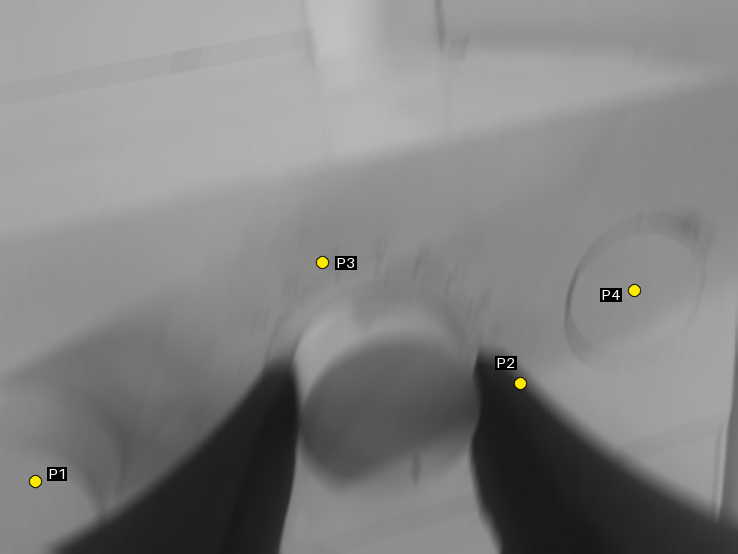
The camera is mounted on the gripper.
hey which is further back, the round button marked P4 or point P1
The round button marked P4.
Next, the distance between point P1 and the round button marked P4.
It's about 12.7 centimetres.
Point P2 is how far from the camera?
Looks like 10.5 centimetres.
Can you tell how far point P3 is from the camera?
Depth: 11.5 centimetres.
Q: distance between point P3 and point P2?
~4.4 centimetres
